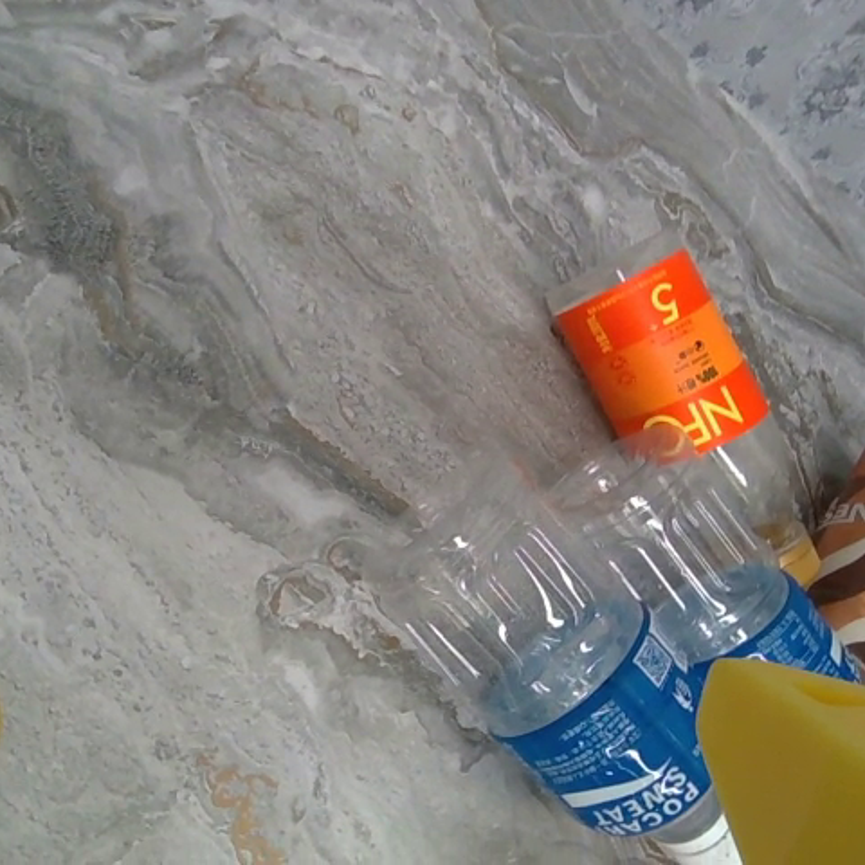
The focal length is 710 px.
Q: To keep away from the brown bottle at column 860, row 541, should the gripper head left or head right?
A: left
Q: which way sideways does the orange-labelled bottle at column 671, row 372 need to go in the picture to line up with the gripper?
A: left
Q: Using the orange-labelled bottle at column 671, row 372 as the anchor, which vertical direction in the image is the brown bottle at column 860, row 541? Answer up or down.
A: down
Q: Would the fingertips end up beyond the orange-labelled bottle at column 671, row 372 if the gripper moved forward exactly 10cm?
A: no
